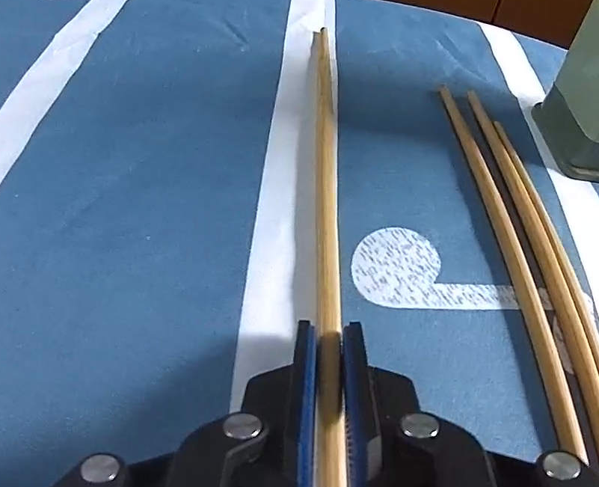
In this image, is point x=254, y=294 over 30 cm away from the camera? -> no
how far away is point x=396, y=276 from the camera in this shot
Answer in cm. -> 15 cm
How far off is point x=74, y=422 from whoever took this picture? Answer in cm. -> 11 cm
How far is point x=84, y=224 to point x=254, y=294? Answer in cm. -> 6 cm
